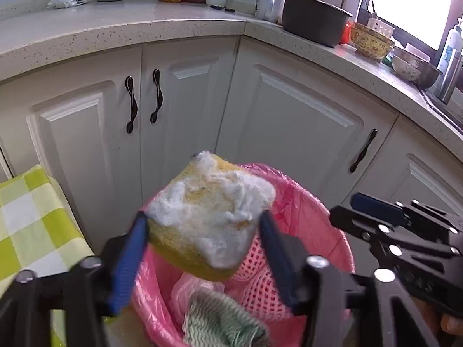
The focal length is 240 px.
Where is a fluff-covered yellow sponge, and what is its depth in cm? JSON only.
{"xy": [204, 219], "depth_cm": 11.4}
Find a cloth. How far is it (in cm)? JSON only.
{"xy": [217, 326], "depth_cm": 24.6}
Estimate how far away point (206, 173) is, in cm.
13.2
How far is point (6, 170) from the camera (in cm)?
30.8
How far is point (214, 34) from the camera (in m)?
0.481
